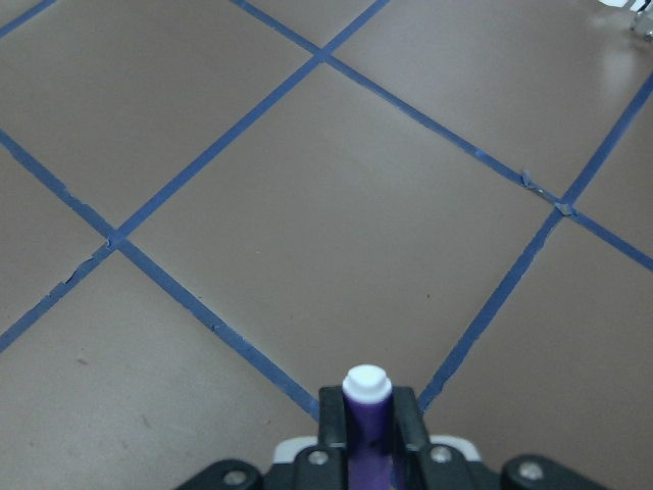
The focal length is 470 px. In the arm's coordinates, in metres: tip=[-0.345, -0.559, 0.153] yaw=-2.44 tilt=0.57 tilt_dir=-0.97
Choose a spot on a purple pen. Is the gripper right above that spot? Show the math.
Purple pen: pixel (365, 385)
Going straight down, the gripper lands at: (366, 416)
Error right in the image ≈ -0.002 m
Error up in the image ≈ 0.007 m
Image right, in the arm's axes = (cos(yaw), sin(yaw)) = (cos(-2.44), sin(-2.44)) = (-0.764, -0.645)
Image up, in the arm's axes = (-sin(yaw), cos(yaw)) = (0.645, -0.764)
Move = error right × image right + error up × image up = -0.002 × (-0.764, -0.645) + 0.007 × (0.645, -0.764) = (0.006, -0.004) m
Goal = tip + move = (-0.345, -0.559) + (0.006, -0.004) = (-0.339, -0.563) m
Length of the move = √(0.006² + (-0.004)²) = 0.007 m
Lined up (within 0.02 m)? 0.007 < 0.02, so yes
